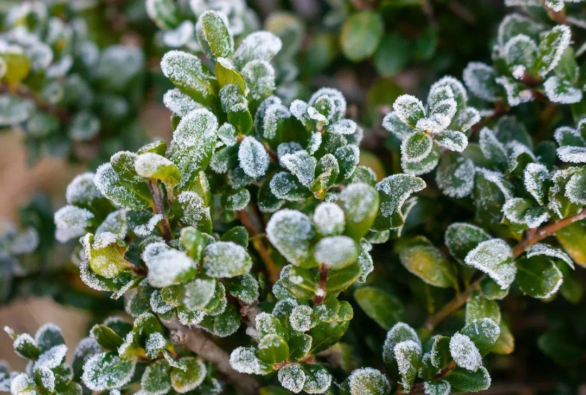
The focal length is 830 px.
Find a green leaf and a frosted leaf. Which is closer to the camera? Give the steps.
Green leaf: at (429, 265), depth ≈ 25.6 cm
Frosted leaf: at (291, 234), depth ≈ 20.7 cm
Comparison: 20.7 < 25.6
Closer to the camera: frosted leaf
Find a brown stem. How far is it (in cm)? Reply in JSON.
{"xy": [210, 354], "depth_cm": 24.5}
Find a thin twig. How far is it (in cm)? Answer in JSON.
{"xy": [159, 208], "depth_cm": 23.4}
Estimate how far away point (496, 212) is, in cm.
25.0
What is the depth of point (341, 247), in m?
0.202
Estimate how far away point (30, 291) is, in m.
0.332
